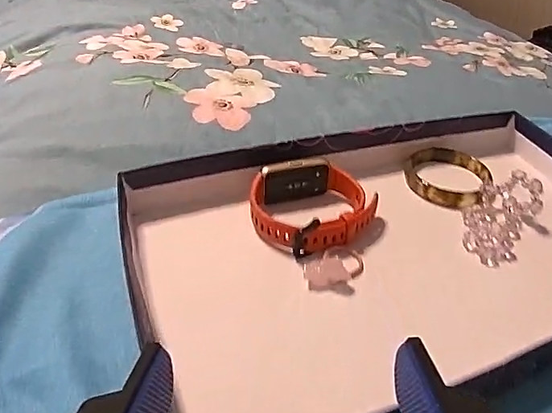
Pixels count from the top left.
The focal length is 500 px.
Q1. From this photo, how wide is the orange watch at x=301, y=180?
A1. approximately 6.9 cm

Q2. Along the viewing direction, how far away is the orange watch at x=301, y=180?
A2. approximately 29.5 cm

